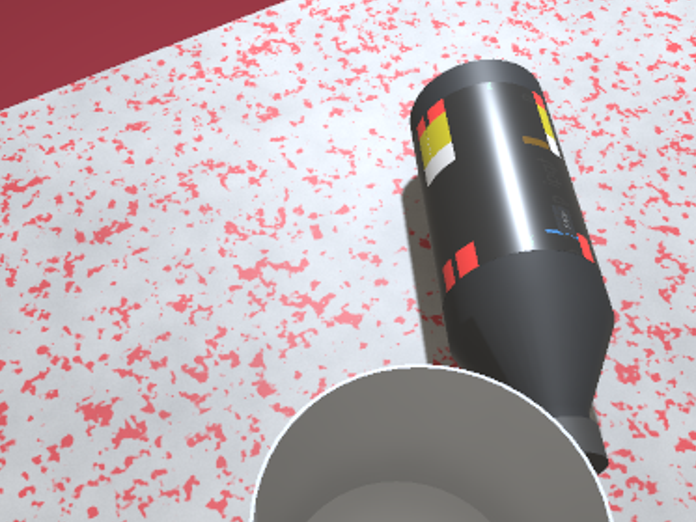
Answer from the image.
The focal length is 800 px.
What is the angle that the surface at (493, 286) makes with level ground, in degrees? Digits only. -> 36
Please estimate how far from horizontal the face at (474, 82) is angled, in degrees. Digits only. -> 15
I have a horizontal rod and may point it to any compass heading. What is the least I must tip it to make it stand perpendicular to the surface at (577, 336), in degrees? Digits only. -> 56
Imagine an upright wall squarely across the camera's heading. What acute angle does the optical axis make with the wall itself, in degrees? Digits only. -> 38
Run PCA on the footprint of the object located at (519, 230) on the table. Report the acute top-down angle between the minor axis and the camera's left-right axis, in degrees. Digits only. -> 7
